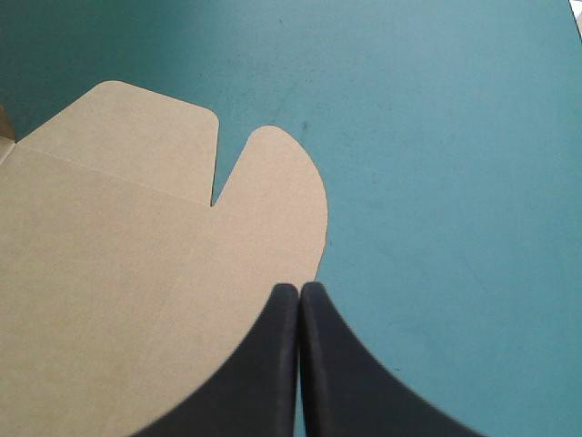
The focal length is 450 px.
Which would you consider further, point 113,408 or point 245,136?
point 245,136

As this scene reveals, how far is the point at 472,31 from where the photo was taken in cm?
52.0

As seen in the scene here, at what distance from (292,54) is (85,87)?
208mm

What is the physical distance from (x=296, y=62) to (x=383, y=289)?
0.251m

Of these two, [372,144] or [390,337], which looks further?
[372,144]

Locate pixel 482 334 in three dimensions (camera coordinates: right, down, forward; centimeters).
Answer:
(14.8, 10.6, 34.9)

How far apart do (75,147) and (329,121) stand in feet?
0.762

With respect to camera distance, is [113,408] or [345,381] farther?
[113,408]

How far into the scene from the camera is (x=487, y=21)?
0.532 metres

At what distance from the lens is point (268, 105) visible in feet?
1.444

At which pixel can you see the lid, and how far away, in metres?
(109, 273), 0.345 metres

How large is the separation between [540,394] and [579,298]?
91mm

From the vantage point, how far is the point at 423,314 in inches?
13.86

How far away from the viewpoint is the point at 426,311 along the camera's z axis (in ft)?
1.160

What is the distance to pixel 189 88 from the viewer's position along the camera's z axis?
440mm

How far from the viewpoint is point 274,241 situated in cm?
37.0

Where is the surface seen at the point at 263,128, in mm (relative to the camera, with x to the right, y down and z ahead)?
(-25, -65, 426)

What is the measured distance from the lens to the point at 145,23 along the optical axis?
0.476 metres
